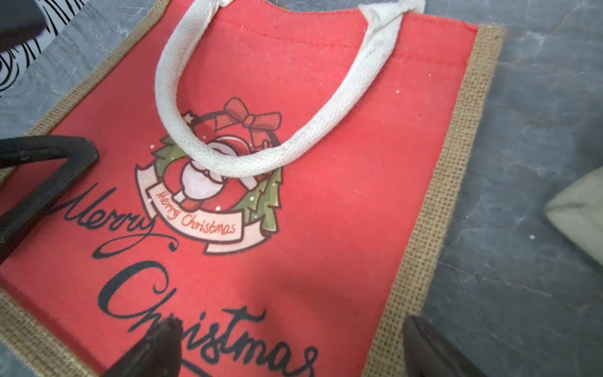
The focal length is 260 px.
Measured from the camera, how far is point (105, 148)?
0.198 metres

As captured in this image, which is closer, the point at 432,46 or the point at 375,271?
the point at 375,271

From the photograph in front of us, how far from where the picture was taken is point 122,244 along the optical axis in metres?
0.167

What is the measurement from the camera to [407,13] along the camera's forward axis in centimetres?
16.9

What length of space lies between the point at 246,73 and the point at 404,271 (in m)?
0.162

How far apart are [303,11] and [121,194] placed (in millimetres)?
194

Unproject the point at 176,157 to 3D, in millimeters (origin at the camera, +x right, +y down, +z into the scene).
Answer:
(-89, -21, 178)

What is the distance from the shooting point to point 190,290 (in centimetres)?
14.8

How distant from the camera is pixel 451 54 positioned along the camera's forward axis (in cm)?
15.9

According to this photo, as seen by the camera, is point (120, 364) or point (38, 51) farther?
point (38, 51)

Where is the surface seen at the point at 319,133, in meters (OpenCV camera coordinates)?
(0.010, -0.030, 0.151)

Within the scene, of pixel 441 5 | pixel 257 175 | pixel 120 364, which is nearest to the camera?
pixel 120 364

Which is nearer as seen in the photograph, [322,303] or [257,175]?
[322,303]

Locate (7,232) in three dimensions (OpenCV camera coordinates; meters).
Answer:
(-0.193, 0.027, 0.161)

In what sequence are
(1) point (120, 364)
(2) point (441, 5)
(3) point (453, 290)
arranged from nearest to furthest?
1. (1) point (120, 364)
2. (3) point (453, 290)
3. (2) point (441, 5)

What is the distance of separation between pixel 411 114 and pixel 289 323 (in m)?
0.129

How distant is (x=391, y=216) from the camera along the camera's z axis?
13.9 centimetres

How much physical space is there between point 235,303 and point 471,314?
120 mm

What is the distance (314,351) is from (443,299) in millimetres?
69

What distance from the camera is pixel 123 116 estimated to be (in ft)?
0.680

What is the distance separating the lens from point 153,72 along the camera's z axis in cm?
21.8

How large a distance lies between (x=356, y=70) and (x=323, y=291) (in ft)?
0.394

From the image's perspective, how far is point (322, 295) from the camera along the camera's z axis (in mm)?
135
